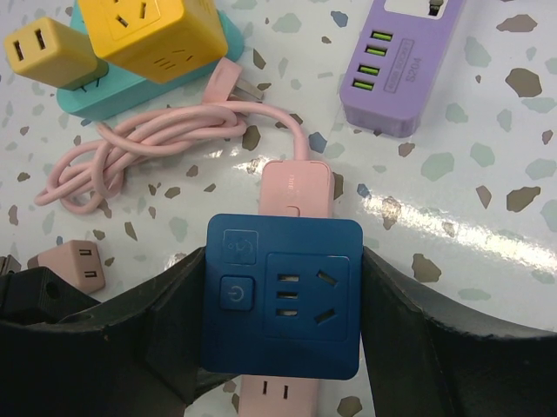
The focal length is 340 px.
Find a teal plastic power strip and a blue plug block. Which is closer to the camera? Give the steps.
Teal plastic power strip: pixel (120, 90), depth ≈ 25.1 cm
Blue plug block: pixel (281, 303), depth ≈ 12.3 cm
Comparison: 12.3 < 25.1
Answer: blue plug block
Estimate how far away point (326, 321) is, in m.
0.121
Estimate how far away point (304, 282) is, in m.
0.124
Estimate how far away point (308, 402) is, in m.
0.193
